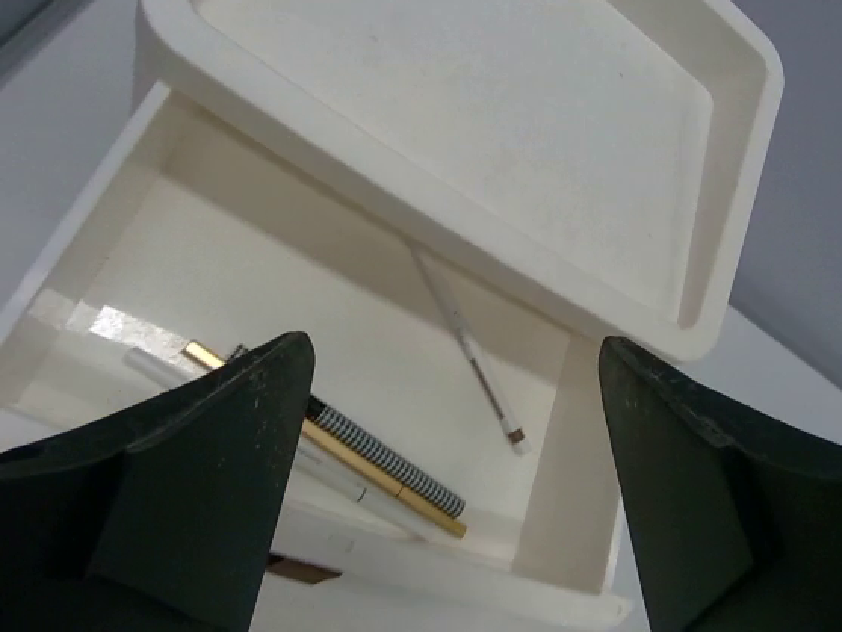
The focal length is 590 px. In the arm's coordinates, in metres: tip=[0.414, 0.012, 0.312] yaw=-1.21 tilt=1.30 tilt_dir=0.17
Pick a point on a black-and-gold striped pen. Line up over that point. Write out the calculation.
Black-and-gold striped pen: pixel (378, 458)
Where the gripper would land: (362, 382)
Gap right in the image ≈ 0.040 m
Gap up in the image ≈ -0.019 m
Image right, in the arm's axes = (cos(yaw), sin(yaw)) = (cos(-1.21), sin(-1.21)) = (0.353, -0.936)
Image up, in the arm's axes = (-sin(yaw), cos(yaw)) = (0.936, 0.353)
Move = gap right × image right + gap up × image up = 0.040 × (0.353, -0.936) + (-0.019) × (0.936, 0.353) = (-0.004, -0.044) m
Goal = tip + move = (0.414, 0.012) + (-0.004, -0.044) = (0.410, -0.032) m
Length of the move = √((-0.004)² + (-0.044)²) = 0.044 m
Already lined up (within 0.02 m)? 0.044 ≥ 0.02, so no
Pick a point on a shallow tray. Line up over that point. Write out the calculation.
Shallow tray: pixel (454, 73)
Where the gripper would land: (362, 382)
Gap right in the image ≈ 0.029 m
Gap up in the image ≈ 0.134 m
Image right, in the arm's axes = (cos(yaw), sin(yaw)) = (cos(-1.21), sin(-1.21)) = (0.353, -0.936)
Image up, in the arm's axes = (-sin(yaw), cos(yaw)) = (0.936, 0.353)
Move = gap right × image right + gap up × image up = 0.029 × (0.353, -0.936) + 0.134 × (0.936, 0.353) = (0.136, 0.020) m
Goal = tip + move = (0.414, 0.012) + (0.136, 0.020) = (0.550, 0.032) m
Length of the move = √(0.136² + 0.020²) = 0.137 m
Already lined up (within 0.02 m)? 0.137 ≥ 0.02, so no
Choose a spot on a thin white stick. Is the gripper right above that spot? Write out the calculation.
Thin white stick: pixel (472, 360)
Where the gripper would land: (362, 382)
Gap right in the image ≈ 0.089 m
Gap up in the image ≈ 0.032 m
Image right, in the arm's axes = (cos(yaw), sin(yaw)) = (cos(-1.21), sin(-1.21)) = (0.353, -0.936)
Image up, in the arm's axes = (-sin(yaw), cos(yaw)) = (0.936, 0.353)
Move = gap right × image right + gap up × image up = 0.089 × (0.353, -0.936) + 0.032 × (0.936, 0.353) = (0.061, -0.072) m
Goal = tip + move = (0.414, 0.012) + (0.061, -0.072) = (0.475, -0.060) m
Length of the move = √(0.061² + (-0.072)²) = 0.094 m
Lined up (within 0.02 m)? 0.094 ≥ 0.02, so no
